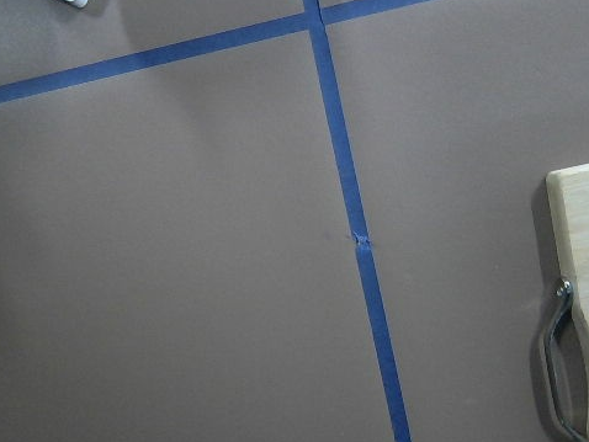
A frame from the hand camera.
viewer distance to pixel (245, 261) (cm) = 34.9
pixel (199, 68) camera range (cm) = 34.0
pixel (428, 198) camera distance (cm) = 34.6
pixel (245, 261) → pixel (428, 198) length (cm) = 11.6
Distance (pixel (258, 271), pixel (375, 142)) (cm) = 10.5
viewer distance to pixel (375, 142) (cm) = 34.3
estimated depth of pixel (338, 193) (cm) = 34.6
